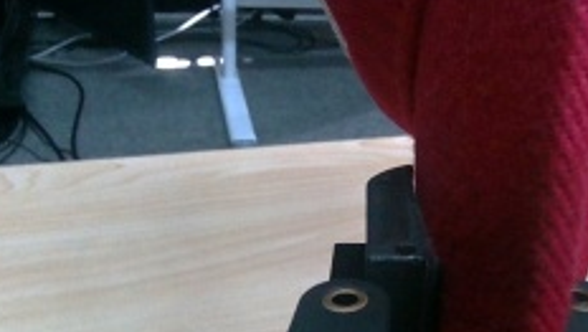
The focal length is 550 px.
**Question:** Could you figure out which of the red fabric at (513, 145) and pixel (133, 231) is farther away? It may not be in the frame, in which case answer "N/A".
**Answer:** pixel (133, 231)

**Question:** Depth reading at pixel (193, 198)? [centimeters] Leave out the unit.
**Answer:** 41.1

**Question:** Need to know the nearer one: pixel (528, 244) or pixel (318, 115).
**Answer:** pixel (528, 244)

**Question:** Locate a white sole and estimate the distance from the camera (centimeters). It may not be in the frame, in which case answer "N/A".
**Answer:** N/A

